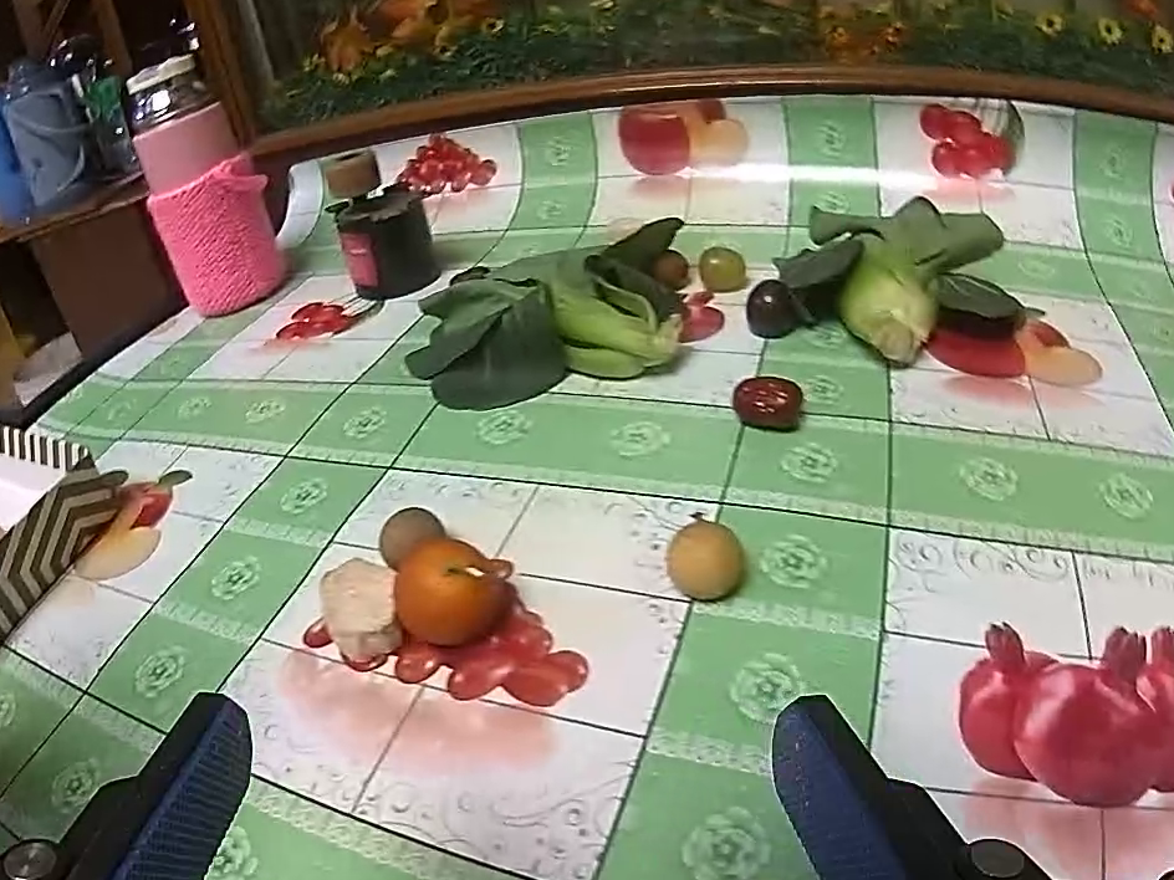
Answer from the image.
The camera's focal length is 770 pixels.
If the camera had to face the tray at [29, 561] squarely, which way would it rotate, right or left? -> left
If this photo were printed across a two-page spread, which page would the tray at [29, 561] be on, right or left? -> left
